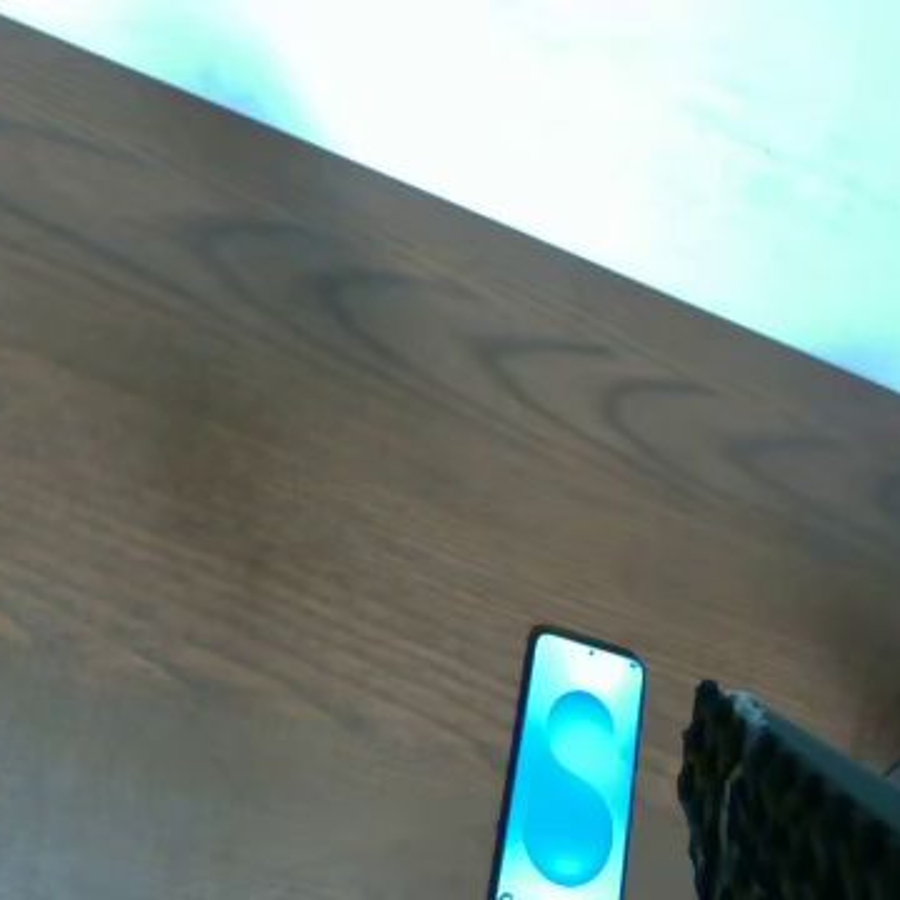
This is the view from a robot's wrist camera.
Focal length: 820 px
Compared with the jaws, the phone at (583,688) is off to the right.
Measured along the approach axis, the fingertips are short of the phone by 29.0 cm.
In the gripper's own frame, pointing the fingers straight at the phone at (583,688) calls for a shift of 14.3 cm right and 25.8 cm down.
